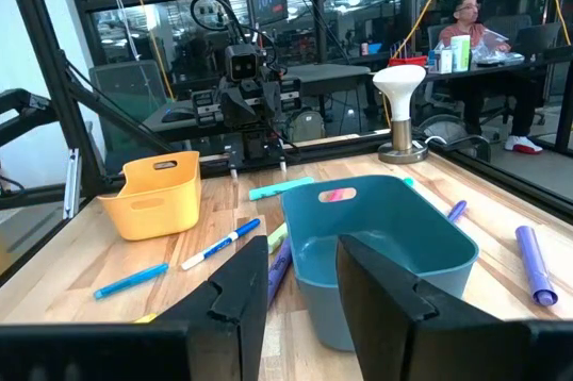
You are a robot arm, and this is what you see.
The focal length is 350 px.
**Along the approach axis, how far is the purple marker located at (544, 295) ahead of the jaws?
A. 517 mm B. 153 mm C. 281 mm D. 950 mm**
B

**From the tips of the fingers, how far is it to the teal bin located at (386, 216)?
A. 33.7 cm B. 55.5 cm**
A

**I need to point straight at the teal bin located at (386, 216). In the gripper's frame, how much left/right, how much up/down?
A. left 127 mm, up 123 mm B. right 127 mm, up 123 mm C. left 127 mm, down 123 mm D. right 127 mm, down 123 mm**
D

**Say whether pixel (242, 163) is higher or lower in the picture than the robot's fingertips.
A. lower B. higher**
B

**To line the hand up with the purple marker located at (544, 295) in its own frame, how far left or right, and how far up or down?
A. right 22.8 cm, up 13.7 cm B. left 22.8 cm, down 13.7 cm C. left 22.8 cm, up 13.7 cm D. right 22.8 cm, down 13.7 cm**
D

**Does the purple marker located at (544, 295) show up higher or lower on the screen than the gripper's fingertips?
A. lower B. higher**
A

